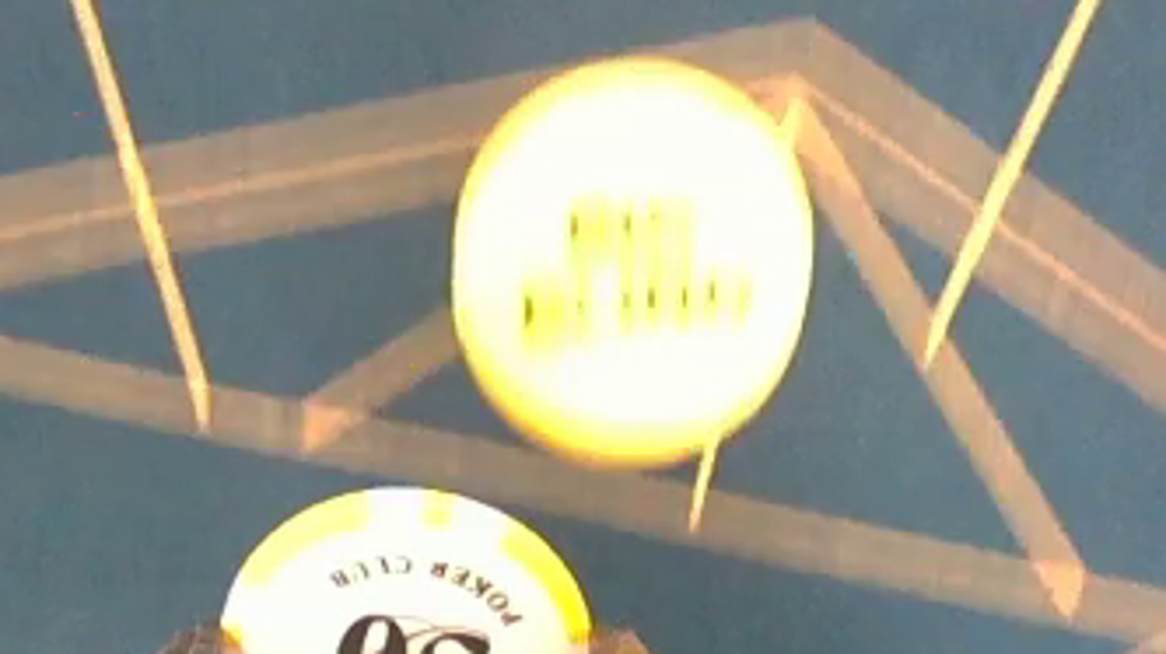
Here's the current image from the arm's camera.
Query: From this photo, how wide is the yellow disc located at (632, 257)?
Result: Measured across, the yellow disc located at (632, 257) comes to 51 mm.
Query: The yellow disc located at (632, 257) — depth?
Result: The z-distance from the camera to the yellow disc located at (632, 257) is 198 mm.
